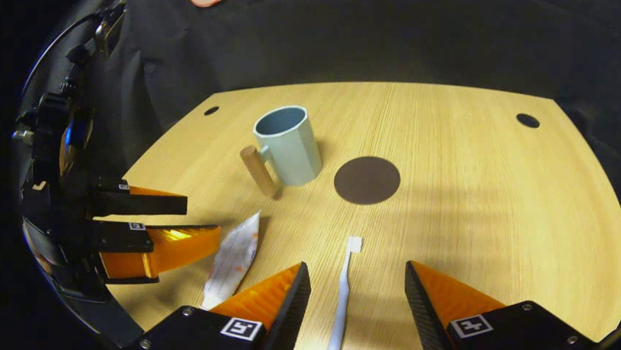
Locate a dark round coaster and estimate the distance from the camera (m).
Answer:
(367, 180), 0.309 m

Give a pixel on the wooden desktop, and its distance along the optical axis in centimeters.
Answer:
(511, 217), 20.0 centimeters

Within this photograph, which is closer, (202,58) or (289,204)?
(289,204)

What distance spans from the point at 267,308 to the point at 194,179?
0.39 m

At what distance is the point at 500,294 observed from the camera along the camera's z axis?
0.15m

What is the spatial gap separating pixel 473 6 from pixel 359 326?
601 mm

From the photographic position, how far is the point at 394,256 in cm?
22.5

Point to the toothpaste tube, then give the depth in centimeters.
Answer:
(232, 258), 26.2 centimeters

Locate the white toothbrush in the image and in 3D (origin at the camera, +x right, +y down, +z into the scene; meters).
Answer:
[342, 298], at (0.026, 0.142, 0.205)

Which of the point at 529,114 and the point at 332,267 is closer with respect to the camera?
the point at 332,267

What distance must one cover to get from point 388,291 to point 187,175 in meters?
0.43

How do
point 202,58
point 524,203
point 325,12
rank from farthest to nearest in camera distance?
point 202,58 → point 325,12 → point 524,203

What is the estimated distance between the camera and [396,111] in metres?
0.41

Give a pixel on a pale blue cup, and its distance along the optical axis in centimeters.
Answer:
[287, 144], 28.0 centimeters

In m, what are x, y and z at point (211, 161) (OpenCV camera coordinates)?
(-0.206, -0.030, 0.452)

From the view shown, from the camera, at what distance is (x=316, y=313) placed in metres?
0.20

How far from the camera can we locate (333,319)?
0.20 m

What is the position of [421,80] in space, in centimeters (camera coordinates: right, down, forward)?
(25.5, -25.6, 46.6)

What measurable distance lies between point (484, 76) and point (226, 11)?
69.3cm

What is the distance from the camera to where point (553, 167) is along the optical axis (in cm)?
21.4

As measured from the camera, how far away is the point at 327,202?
11.82 inches

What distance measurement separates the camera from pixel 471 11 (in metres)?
0.26
